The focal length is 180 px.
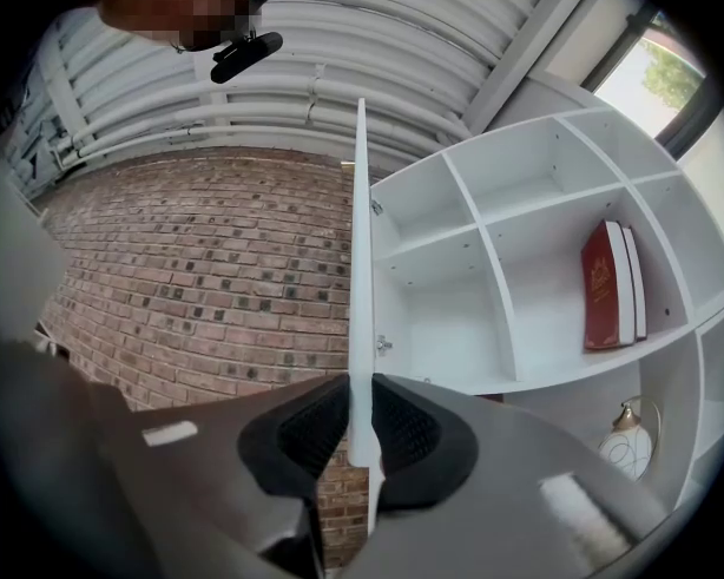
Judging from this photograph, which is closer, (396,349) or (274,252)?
(396,349)

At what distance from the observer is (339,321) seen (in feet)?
2.131

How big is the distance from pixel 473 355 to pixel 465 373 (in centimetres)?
5.7

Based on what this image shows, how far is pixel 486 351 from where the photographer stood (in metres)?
0.434

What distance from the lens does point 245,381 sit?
486 mm

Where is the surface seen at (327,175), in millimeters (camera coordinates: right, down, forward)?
(-205, -676, 935)

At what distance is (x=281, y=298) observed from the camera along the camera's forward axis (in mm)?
619

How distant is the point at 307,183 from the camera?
868mm

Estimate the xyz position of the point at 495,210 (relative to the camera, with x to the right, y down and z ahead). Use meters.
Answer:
(0.486, -0.285, 0.527)

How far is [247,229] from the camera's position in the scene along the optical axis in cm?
67.6

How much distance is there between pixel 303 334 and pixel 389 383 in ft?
1.829

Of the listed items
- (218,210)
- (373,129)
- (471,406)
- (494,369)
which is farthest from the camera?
(373,129)

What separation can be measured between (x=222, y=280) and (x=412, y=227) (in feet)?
2.567

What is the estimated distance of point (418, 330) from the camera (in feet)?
1.883

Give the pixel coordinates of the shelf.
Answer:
(538, 373)

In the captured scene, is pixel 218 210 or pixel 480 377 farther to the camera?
pixel 218 210

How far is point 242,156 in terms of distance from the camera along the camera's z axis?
834mm

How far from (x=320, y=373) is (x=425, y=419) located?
0.578 m
